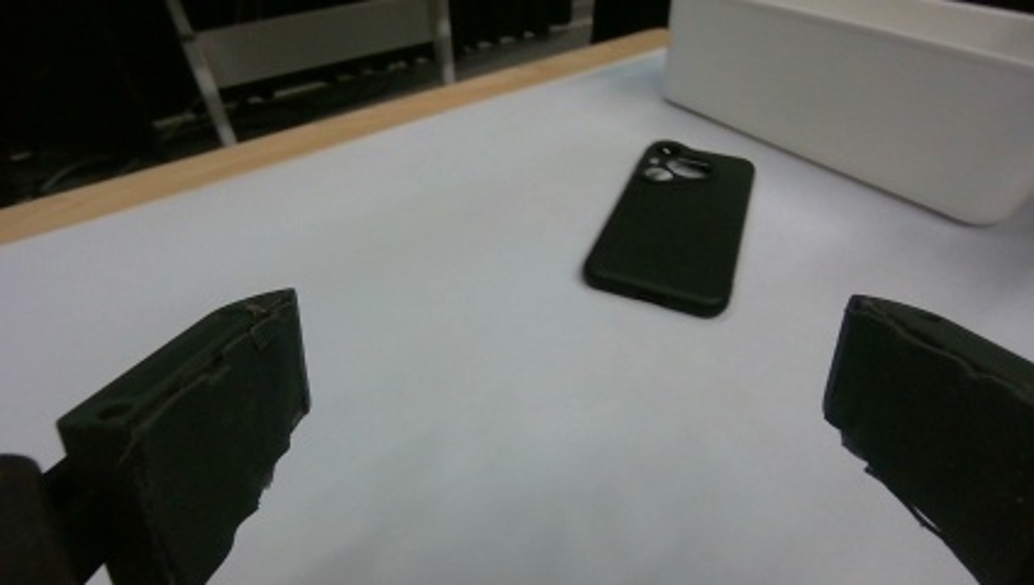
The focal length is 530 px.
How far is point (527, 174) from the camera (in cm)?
37.7
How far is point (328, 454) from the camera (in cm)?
21.3
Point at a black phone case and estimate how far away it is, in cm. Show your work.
Location: (666, 249)
Endpoints: (615, 209), (739, 243)
Size in pixels = sqrt((739 - 615)^2 + (243 - 209)^2) = 129 px
True size: about 7.4 cm
Depth = focal length * true size / size in pixels = 530 * 7.4 / 129 = 30.4 cm
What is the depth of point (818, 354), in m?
0.250
